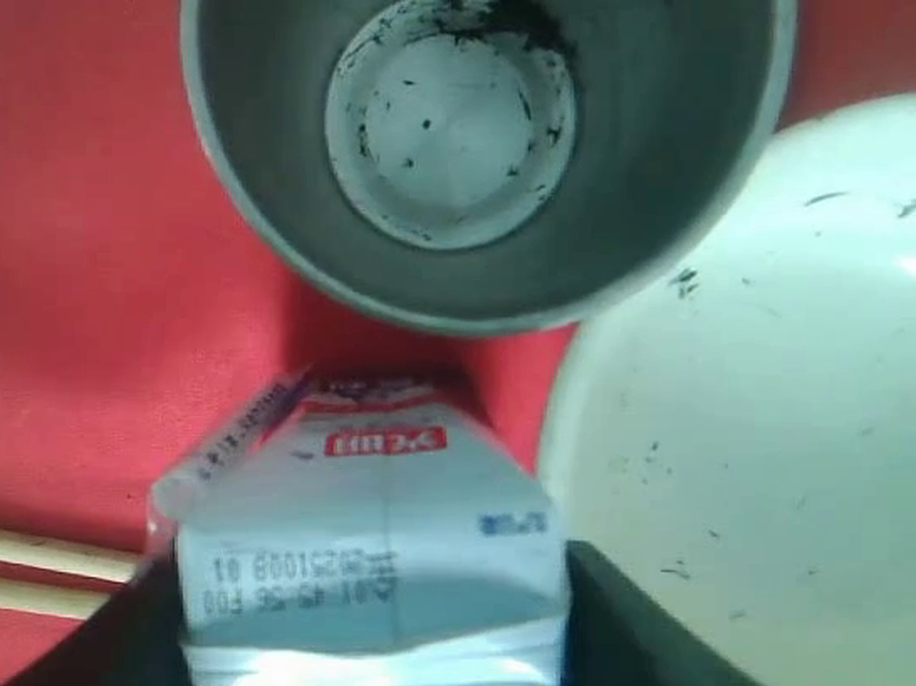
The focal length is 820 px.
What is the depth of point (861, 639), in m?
0.18
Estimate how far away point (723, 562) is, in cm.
18.8
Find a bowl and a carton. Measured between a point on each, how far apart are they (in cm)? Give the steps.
Bowl: pixel (749, 455), depth ≈ 18.7 cm
Carton: pixel (371, 522), depth ≈ 9.2 cm
Difference in the image plane ≈ 8.4 cm
Depth difference = 18.7 - 9.2 = 9.5 cm
Total distance = sqrt(difference in the image plane^2 + depth difference^2) = sqrt(8.4^2 + 9.5^2) = 12.7 cm
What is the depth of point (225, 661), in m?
0.09
